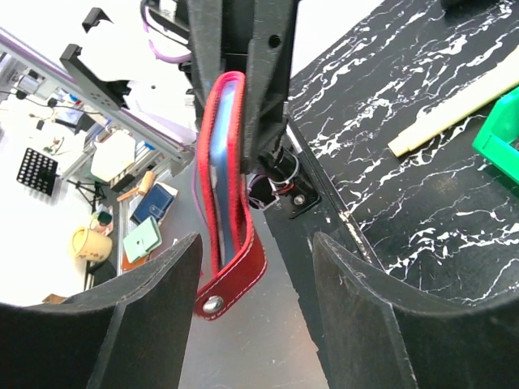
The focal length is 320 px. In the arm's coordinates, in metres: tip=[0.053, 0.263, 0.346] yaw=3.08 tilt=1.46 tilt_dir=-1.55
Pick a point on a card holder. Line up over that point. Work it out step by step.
Card holder: pixel (231, 281)
Going straight down, the gripper lands at: (256, 239)
Error right in the image ~ -0.018 m
Error up in the image ~ -0.016 m
Image right, in the arm's axes = (cos(yaw), sin(yaw)) = (cos(3.08), sin(3.08)) = (-0.998, 0.062)
Image up, in the arm's axes = (-sin(yaw), cos(yaw)) = (-0.062, -0.998)
Move = error right * image right + error up * image up = -0.018 * (-0.998, 0.062) + (-0.016) * (-0.062, -0.998) = (0.019, 0.015) m
New position = tip + move = (0.053, 0.263) + (0.019, 0.015) = (0.072, 0.278) m
Length of the move = sqrt(0.019**2 + 0.015**2) = 0.024 m
Already lined up (within 0.02 m)? 0.024 >= 0.02, so no
